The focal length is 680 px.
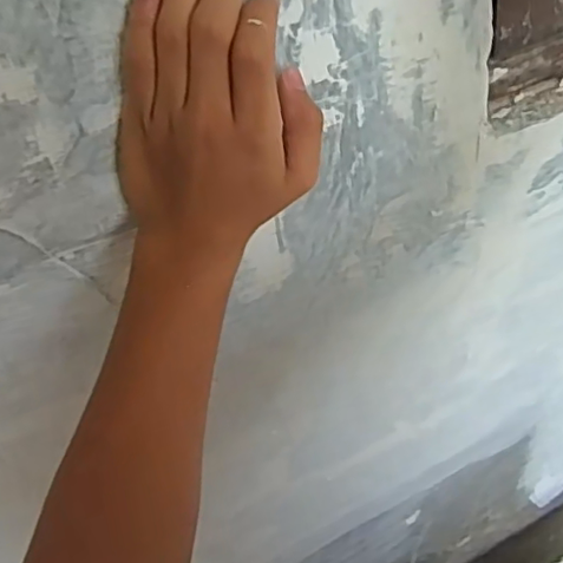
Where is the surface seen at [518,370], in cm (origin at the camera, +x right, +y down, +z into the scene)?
(24.9, 9.1, 69.1)

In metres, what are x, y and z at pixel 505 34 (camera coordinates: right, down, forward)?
(0.154, -0.168, 0.441)

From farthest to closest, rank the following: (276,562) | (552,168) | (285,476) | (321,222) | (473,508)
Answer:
(473,508) > (276,562) > (285,476) > (552,168) > (321,222)

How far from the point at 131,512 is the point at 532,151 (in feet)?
1.17

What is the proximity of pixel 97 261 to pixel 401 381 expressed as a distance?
313 millimetres

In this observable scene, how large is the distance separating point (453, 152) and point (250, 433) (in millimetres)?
276

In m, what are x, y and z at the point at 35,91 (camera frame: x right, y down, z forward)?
(-0.110, -0.087, 0.314)

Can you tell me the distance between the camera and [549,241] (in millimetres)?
555

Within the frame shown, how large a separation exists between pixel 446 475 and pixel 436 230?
405mm

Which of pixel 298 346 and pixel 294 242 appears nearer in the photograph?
pixel 294 242

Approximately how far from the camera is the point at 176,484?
0.32 m

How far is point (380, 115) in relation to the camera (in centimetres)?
39.9

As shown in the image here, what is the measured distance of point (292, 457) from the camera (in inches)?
23.96

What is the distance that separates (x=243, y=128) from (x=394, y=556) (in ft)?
2.30

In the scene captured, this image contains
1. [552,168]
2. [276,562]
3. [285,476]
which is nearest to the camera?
[552,168]

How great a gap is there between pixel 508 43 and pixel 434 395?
1.115 ft

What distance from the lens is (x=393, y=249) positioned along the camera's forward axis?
1.582 feet

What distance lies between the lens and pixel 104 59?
0.32 m

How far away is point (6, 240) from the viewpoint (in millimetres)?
357

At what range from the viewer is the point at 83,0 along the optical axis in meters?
0.30

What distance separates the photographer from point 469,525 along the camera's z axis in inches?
36.01

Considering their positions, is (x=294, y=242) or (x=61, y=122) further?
(x=294, y=242)

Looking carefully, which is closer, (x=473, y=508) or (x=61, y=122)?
(x=61, y=122)
